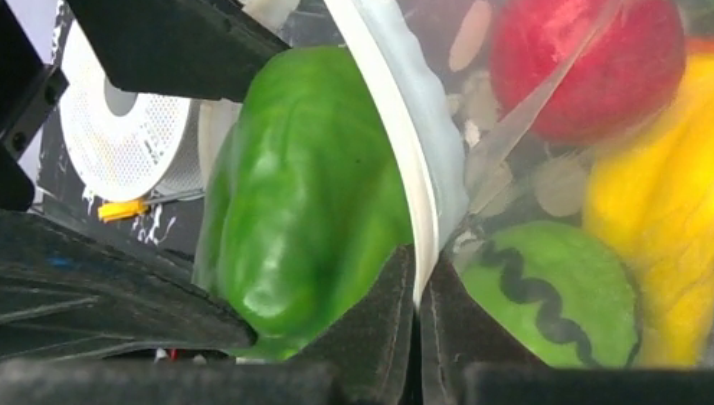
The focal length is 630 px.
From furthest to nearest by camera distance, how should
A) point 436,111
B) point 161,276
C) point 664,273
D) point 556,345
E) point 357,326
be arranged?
point 664,273
point 556,345
point 161,276
point 436,111
point 357,326

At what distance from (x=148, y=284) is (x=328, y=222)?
1.69 inches

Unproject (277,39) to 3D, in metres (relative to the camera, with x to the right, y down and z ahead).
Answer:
(-0.024, -0.051, 0.197)

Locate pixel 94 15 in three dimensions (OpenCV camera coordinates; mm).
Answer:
(-80, -58, 198)

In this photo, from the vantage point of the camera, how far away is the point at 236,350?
16.5 centimetres

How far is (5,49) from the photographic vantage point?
0.190m

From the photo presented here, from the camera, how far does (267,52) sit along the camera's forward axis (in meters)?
0.195

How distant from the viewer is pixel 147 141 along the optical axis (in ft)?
1.707

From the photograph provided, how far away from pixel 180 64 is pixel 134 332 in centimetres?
9.0

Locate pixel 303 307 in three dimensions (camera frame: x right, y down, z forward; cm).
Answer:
(-1.2, 2.5, 15.2)

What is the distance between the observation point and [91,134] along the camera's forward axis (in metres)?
0.572

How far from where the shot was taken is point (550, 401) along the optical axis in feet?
0.108

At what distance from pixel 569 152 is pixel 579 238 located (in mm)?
34

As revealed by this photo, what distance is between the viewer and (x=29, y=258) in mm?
135

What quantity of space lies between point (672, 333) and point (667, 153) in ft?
0.240

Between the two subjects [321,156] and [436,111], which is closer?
[436,111]

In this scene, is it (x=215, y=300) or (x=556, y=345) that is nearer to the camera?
(x=215, y=300)

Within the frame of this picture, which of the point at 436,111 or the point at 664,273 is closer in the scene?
the point at 436,111

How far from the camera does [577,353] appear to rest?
21.4 centimetres

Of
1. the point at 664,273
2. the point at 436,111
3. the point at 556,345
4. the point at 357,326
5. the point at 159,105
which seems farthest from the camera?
the point at 159,105

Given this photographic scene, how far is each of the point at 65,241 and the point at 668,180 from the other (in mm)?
210

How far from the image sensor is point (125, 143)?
53.9 cm
